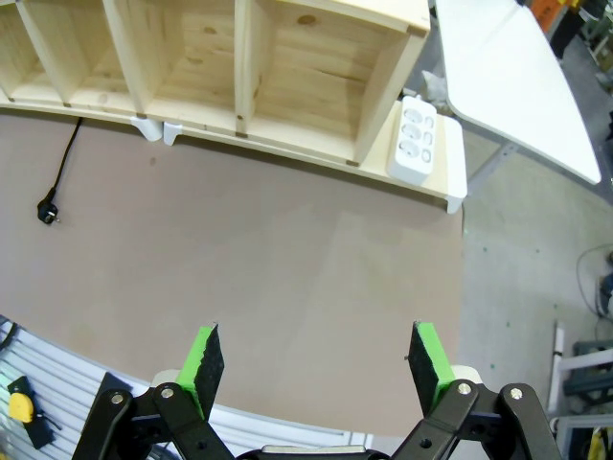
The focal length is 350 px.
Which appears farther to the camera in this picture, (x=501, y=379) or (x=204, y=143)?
(x=501, y=379)

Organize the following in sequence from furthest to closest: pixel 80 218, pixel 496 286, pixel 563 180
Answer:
pixel 563 180, pixel 496 286, pixel 80 218

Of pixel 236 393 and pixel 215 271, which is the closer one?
pixel 236 393

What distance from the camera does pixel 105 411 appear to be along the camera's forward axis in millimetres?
80

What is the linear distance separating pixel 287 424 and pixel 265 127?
0.490 metres

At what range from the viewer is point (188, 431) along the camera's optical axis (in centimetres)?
7.7

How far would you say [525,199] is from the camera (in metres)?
1.928

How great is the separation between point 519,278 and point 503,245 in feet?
0.695

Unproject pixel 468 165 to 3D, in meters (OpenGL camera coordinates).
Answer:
(0.972, 0.433, -1.901)

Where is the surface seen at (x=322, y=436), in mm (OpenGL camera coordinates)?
(25, -329, -510)

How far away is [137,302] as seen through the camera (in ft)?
1.588

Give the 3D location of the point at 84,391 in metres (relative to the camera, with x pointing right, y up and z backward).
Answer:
(-0.431, -0.298, -0.528)

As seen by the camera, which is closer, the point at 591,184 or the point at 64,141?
the point at 64,141

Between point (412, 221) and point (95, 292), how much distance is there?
0.557m

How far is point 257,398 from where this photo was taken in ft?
1.516

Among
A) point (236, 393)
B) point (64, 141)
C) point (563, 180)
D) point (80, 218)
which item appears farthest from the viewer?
point (563, 180)

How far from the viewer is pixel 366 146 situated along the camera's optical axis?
0.519 m

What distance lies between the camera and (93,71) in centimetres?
55.9

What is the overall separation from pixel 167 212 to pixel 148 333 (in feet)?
0.656

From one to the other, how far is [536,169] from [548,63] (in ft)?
4.113

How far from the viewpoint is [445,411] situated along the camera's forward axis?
0.079m

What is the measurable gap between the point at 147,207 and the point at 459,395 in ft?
1.843

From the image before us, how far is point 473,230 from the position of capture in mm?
1768
